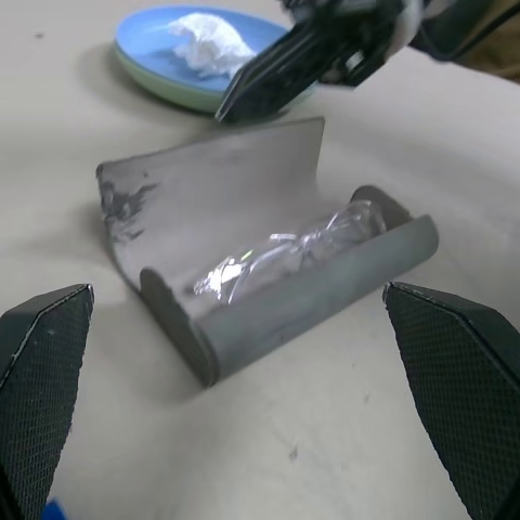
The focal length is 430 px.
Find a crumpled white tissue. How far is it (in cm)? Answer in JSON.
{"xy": [208, 37], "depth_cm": 34.9}
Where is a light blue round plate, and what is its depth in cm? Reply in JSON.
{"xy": [150, 46], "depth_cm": 39.6}
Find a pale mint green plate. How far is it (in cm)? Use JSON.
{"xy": [182, 96], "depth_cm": 31.7}
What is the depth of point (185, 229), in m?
0.222
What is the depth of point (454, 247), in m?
0.256
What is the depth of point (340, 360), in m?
0.184
